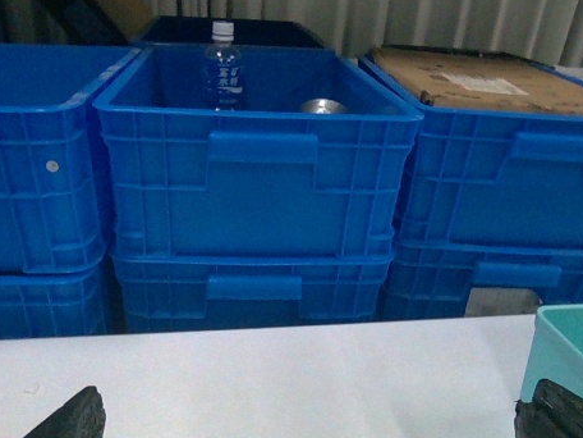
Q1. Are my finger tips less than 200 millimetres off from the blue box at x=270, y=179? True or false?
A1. False.

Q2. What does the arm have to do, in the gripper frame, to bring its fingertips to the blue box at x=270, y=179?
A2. 8 millimetres left, 109 millimetres down, 419 millimetres forward.

